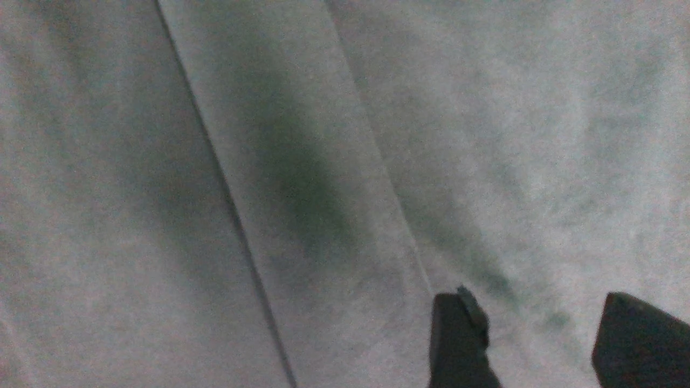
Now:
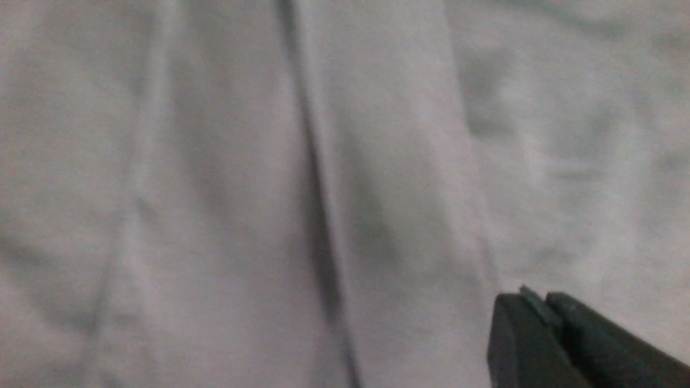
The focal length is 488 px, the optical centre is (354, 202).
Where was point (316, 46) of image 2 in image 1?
out of view
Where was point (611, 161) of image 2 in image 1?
[652, 110]
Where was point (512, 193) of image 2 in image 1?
[553, 138]
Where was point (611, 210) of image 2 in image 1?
[647, 162]
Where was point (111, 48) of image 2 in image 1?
out of view
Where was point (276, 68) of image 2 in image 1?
out of view
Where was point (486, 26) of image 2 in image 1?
out of view
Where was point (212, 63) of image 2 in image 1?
out of view
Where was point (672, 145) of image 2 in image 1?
out of view
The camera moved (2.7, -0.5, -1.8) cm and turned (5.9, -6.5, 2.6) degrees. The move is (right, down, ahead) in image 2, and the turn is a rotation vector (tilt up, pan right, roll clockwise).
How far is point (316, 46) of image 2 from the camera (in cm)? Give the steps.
Match in image 1: out of view, so can't triangulate
Depth by eye ~ 17.3 cm
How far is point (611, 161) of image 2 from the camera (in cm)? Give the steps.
Match in image 1: (652, 110)
Lens distortion: small
Without the rotation = (652, 110) rotated by (-5.9, 6.5, -2.6) degrees = (724, 141)
Shift in x = 724 - 611 = 113 px
Pixels from centre = 724 - 354 = 370 px
Depth = (focal length * move right - pixels from centre * move ahead) / shift = (488 * 2.7 - 370 * (-1.8)) / 113 = (1317.6 - (-666)) / 113 = 1983.6 / 113 = 17.6 cm
